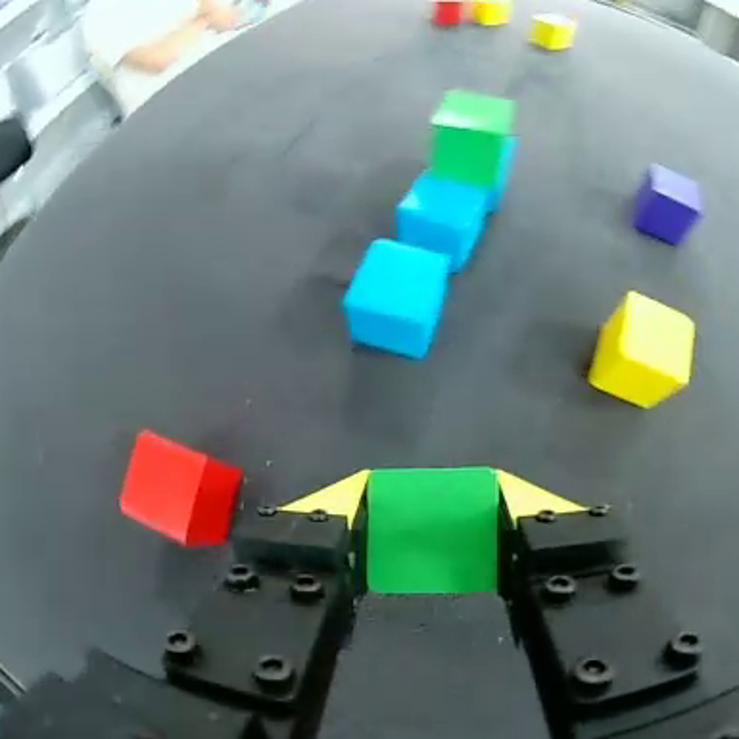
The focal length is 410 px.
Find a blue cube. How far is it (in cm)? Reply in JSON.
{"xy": [398, 290], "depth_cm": 14.3}
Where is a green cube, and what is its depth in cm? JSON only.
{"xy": [432, 534], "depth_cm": 8.7}
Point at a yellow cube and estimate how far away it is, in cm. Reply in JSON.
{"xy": [645, 352], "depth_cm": 13.5}
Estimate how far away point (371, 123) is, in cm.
24.3
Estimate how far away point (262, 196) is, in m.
0.207
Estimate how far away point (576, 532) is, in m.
0.067
